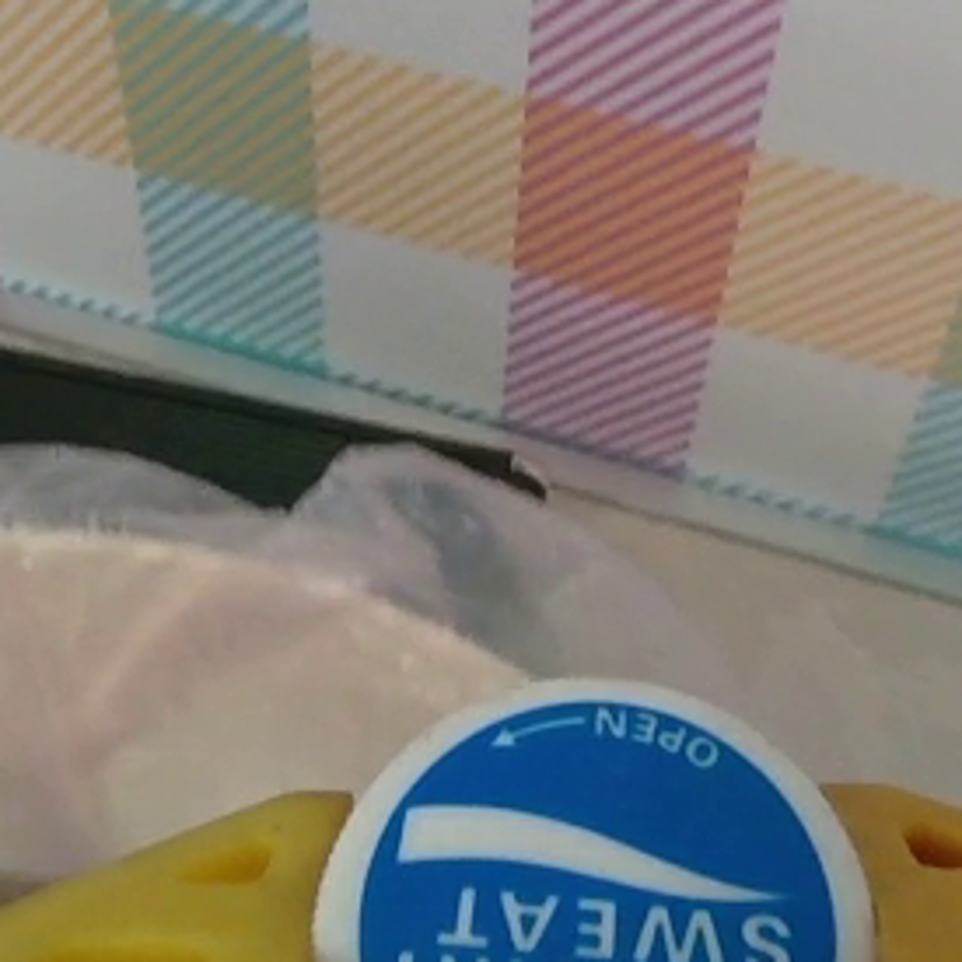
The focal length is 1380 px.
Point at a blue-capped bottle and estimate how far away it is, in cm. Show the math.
Position in the image: (596, 911)
Edges: (316, 934), (869, 934)
Apparent span = 869 − 316 = 553 px
True span ≈ 2.8 cm
Distance = focal length × true span / apparent span = 1380 × 2.8 / 553 = 7.0 cm
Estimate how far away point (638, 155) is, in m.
0.52
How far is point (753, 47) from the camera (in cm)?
47.3
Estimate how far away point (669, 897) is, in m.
0.07
